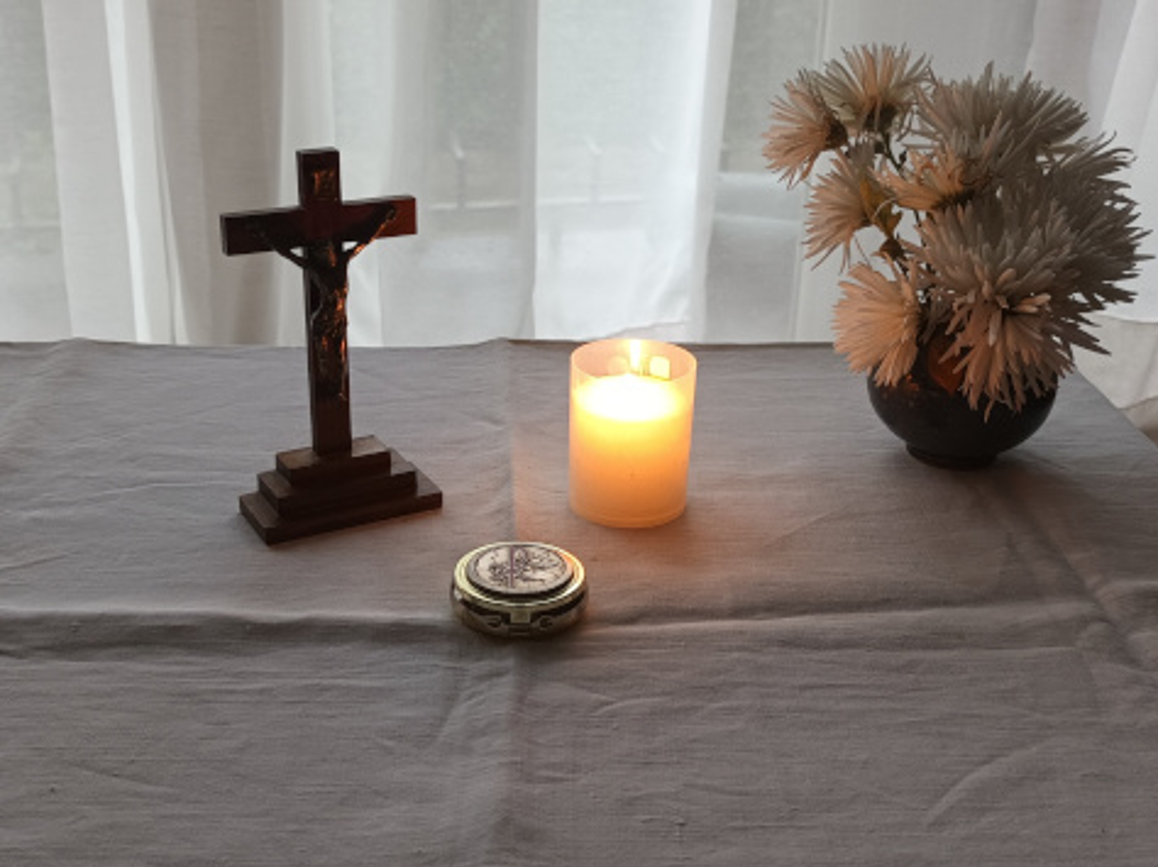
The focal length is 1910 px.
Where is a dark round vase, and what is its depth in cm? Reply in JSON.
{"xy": [951, 418], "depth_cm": 108.1}
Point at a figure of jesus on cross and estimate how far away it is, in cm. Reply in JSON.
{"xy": [323, 286], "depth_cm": 100.3}
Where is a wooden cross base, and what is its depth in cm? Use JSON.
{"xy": [335, 492], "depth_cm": 102.2}
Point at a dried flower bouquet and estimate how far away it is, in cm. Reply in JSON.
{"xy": [958, 218], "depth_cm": 101.3}
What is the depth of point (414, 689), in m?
0.890
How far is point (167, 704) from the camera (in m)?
0.873
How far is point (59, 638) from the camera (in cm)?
91.6
